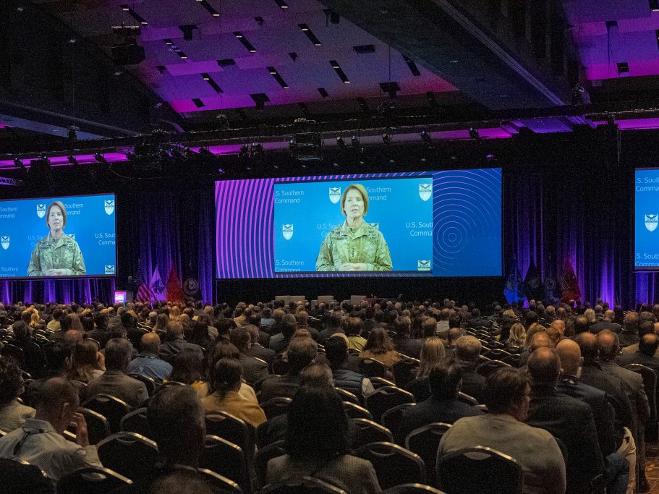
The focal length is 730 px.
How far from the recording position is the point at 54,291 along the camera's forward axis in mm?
24092

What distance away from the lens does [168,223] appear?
22.8 meters

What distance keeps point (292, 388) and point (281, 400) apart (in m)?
0.54

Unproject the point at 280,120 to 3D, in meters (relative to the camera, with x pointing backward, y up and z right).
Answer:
(-19.55, 3.38, -1.31)

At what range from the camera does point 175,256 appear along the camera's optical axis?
22695 millimetres

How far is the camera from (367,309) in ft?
37.9

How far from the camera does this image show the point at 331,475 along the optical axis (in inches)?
105

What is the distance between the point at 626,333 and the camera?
8.69m

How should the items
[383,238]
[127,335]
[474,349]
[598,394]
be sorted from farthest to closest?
[383,238] > [127,335] > [474,349] > [598,394]

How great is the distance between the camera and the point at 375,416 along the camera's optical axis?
5.08 metres

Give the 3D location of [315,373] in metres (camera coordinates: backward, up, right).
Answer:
(-4.13, -0.71, -0.08)

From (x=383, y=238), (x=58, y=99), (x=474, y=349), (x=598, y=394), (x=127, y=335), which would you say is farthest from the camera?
(x=383, y=238)

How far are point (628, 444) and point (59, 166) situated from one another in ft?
72.4

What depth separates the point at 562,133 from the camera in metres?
18.1

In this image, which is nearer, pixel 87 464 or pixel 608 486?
pixel 87 464

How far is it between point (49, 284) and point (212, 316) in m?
13.4

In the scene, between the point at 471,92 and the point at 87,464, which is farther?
the point at 471,92

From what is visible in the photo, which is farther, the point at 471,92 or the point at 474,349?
the point at 471,92

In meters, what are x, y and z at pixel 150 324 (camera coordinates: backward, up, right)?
(-11.68, -1.23, -2.85)

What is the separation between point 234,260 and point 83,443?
17.8 meters

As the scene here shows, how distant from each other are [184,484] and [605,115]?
13.6 metres

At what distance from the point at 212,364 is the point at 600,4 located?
10867mm

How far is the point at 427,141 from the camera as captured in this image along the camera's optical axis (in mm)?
16669
